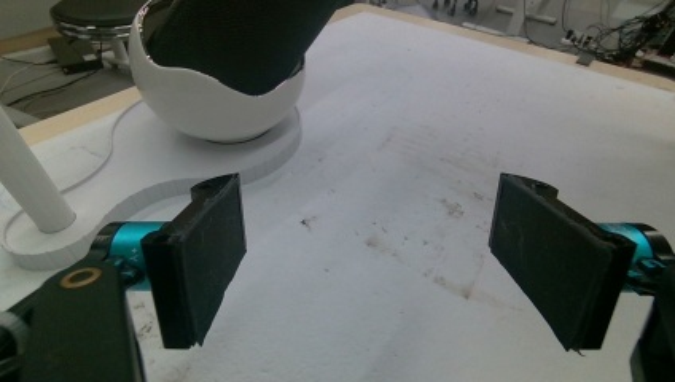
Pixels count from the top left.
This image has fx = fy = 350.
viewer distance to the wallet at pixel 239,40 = 0.238 m
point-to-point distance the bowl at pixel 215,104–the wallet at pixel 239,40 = 0.047 m
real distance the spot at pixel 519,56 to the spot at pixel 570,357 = 0.483 m
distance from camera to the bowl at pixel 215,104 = 0.245 m
